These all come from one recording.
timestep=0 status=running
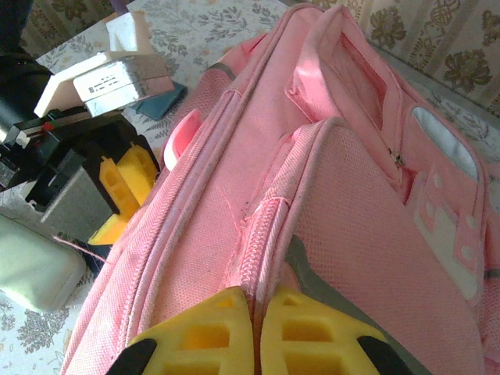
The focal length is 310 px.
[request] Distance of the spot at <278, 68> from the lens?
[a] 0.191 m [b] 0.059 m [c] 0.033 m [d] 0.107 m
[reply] [a]
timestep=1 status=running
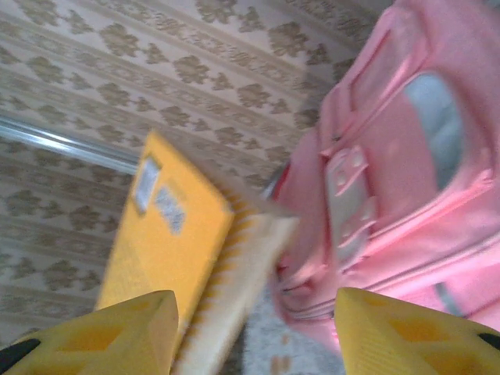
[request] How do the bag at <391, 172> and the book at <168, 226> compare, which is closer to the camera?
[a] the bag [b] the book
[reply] [b]
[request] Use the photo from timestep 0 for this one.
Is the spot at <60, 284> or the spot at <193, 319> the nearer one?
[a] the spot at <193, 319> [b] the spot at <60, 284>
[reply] [a]
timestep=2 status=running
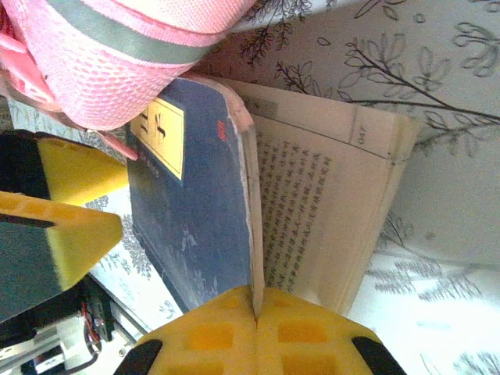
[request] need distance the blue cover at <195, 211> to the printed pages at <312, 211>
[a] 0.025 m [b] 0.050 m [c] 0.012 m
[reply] [b]
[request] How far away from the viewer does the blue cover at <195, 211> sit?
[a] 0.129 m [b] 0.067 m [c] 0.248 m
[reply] [a]
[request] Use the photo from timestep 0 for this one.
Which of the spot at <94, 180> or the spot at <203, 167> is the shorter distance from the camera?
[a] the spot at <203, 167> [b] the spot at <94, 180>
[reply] [a]
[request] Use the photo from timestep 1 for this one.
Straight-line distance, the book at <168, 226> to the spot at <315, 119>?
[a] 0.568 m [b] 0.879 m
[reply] [a]
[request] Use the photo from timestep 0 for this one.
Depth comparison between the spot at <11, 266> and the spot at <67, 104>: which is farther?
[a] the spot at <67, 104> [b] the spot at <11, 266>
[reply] [b]
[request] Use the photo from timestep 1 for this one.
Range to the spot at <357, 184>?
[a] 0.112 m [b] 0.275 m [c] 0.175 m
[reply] [b]
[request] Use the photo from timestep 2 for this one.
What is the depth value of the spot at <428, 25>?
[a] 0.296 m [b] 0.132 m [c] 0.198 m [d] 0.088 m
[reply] [d]
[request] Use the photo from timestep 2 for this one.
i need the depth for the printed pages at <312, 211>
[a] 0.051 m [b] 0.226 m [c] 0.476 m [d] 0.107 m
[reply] [d]
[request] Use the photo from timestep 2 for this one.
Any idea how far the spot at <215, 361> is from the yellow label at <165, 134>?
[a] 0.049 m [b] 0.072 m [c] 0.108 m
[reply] [c]
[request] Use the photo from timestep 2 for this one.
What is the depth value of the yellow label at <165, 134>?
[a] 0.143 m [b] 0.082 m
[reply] [a]
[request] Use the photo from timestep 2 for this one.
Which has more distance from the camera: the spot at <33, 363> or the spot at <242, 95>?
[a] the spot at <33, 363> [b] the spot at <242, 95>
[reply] [a]
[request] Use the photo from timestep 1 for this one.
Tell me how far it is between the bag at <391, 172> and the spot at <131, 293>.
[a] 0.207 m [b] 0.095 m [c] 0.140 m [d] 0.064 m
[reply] [a]
